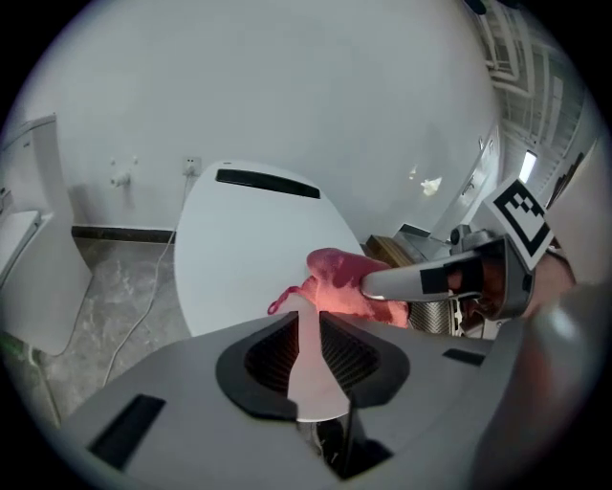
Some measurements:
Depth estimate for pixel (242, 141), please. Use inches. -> Roughly 19.2 in.
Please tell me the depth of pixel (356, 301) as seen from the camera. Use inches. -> Roughly 5.3 in from the viewpoint.
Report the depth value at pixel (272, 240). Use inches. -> That's 9.9 in.
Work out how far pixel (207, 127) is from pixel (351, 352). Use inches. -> Approximately 29.4 in.
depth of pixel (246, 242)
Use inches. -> Around 8.8 in.
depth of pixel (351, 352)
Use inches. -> 2.8 in.
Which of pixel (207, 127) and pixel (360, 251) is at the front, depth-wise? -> Pixel (360, 251), by the look of it.
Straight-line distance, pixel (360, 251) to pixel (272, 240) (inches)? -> Just about 8.6 in.
